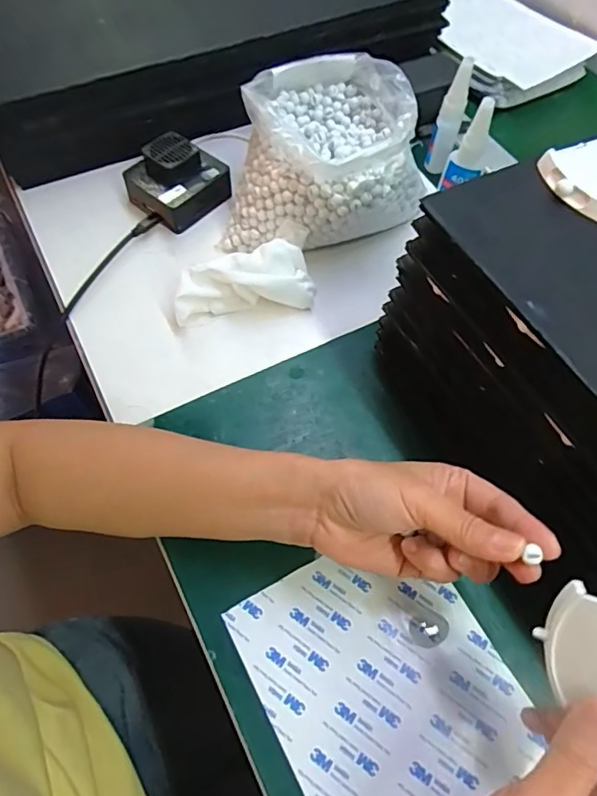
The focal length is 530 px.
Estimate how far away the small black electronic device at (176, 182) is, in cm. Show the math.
Endpoints: (142, 147), (219, 206)
Real size: about 9.2 cm
Size in the image = sqrt((219 - 142)^2 + (206 - 147)^2) = 97 px
Distance from the camera = focal length * real size / size in the image = 530 * 9.2 / 97 = 50.3 cm
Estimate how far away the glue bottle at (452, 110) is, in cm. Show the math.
Endpoints: (469, 57), (432, 175)
Real size: about 12.3 cm
Size in the image = sqrt((469 - 432)^2 + (175 - 57)^2) = 124 px
Distance from the camera = focal length * real size / size in the image = 530 * 12.3 / 124 = 52.6 cm
